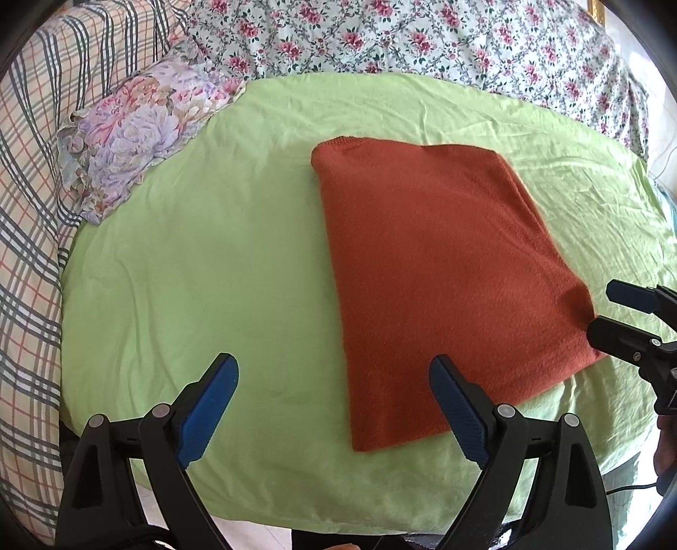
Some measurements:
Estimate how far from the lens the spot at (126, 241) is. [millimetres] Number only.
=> 277
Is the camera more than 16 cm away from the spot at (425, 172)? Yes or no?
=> Yes.
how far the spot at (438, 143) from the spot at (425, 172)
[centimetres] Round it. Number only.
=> 15
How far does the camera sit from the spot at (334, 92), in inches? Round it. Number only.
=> 16
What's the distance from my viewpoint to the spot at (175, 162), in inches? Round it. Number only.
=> 15
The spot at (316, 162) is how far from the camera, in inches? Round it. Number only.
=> 11
